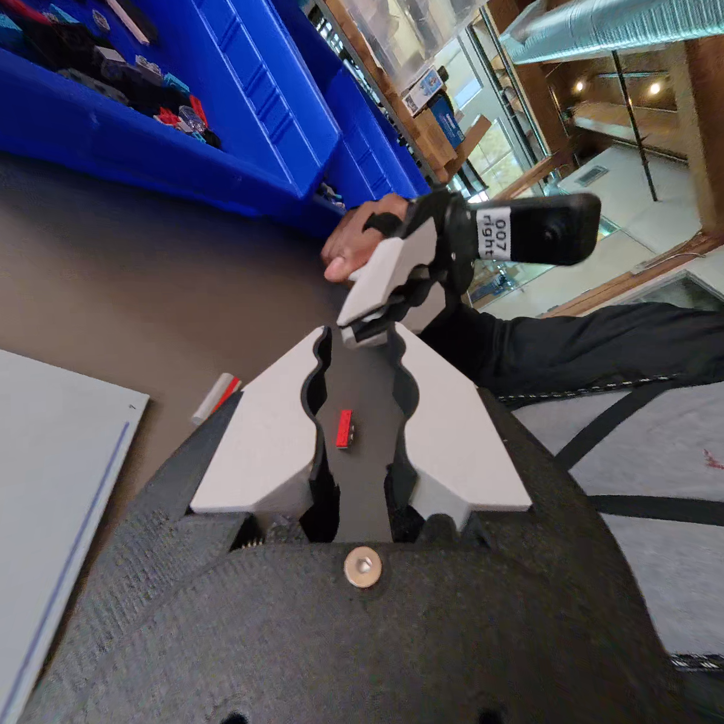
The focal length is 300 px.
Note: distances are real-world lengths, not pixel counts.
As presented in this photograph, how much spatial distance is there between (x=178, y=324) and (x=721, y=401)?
37.3cm

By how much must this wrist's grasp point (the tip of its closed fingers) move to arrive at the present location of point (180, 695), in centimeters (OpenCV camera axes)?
(-2.3, 5.8, -11.4)

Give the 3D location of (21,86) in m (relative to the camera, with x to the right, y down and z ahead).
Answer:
(-0.127, -0.103, 0.113)

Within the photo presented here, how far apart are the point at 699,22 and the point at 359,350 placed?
3.322 m

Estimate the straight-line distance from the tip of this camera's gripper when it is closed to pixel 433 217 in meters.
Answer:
0.107

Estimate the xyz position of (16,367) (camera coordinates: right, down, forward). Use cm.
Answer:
(-12.8, 0.2, 11.3)

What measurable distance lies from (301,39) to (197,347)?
46.6 centimetres

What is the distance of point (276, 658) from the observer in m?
0.041

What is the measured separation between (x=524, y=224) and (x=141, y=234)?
250mm

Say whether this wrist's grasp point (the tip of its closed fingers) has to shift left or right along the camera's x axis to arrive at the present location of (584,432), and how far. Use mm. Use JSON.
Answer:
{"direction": "right", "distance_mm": 195}

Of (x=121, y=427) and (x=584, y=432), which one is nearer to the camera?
(x=121, y=427)

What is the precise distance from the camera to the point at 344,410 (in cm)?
24.1

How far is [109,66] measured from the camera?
19.9cm

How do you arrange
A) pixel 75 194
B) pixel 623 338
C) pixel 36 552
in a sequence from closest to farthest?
pixel 36 552
pixel 75 194
pixel 623 338

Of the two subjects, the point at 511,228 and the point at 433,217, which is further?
the point at 511,228

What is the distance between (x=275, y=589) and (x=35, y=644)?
10.2 cm

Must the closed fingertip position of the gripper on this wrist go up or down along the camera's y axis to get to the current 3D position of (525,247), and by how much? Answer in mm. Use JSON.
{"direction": "up", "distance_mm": 68}

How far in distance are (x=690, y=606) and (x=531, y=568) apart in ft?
0.715

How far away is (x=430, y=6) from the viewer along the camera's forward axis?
113.6 centimetres

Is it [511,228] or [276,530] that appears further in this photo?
[511,228]

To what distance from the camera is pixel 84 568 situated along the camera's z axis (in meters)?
0.104

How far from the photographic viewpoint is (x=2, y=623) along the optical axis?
0.282 feet

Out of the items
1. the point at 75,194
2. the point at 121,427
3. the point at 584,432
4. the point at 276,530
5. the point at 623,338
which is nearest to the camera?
the point at 276,530

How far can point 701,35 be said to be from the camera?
190.5 cm

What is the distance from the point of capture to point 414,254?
0.190 meters

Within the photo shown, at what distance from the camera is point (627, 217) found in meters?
4.116

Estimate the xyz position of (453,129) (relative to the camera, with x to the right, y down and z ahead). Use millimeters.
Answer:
(397, -1012, 1323)
